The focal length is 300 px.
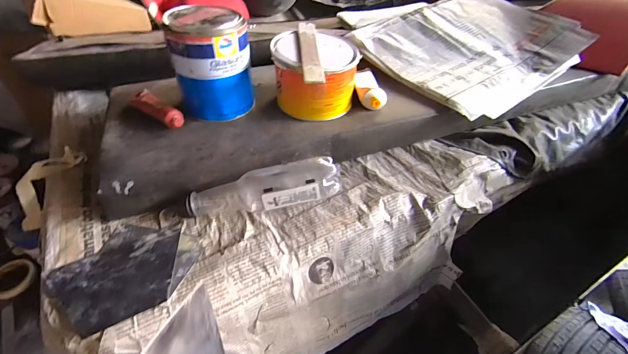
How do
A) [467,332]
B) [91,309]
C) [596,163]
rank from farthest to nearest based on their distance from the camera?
1. [596,163]
2. [467,332]
3. [91,309]

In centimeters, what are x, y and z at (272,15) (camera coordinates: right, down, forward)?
(-14.1, -54.2, 99.8)

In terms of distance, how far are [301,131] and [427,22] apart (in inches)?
15.79

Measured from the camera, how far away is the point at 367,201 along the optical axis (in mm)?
405

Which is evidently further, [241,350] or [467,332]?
[467,332]

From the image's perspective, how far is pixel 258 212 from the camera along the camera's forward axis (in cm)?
39.1

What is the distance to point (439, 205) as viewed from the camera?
414mm

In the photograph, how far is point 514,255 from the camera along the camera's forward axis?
1.118 meters

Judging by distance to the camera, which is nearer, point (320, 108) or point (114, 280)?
point (114, 280)

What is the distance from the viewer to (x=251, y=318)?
1.133 ft

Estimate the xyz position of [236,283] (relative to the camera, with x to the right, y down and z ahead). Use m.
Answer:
(-0.085, 0.116, 0.324)

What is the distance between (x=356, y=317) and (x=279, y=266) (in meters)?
0.207

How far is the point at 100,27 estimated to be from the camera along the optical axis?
0.736 m

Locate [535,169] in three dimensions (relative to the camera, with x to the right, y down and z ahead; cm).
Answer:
(39.5, -1.4, 52.8)

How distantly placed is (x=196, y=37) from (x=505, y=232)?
1234mm

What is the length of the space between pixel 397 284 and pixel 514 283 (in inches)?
37.51

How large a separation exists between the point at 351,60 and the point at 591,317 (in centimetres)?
119.2

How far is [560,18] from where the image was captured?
1.946 feet

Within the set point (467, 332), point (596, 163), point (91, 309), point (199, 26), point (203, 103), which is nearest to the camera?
point (91, 309)

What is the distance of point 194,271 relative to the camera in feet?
1.071

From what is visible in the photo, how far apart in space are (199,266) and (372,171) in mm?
271

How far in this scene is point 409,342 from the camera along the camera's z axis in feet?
2.346
